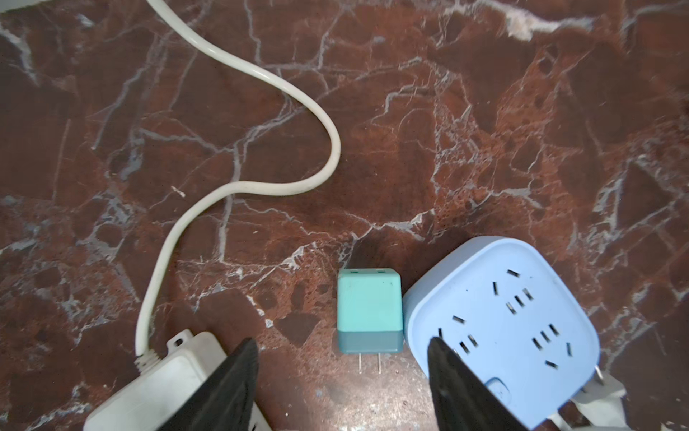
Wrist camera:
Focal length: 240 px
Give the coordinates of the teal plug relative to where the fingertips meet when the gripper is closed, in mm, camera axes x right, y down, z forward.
17, 5, 56

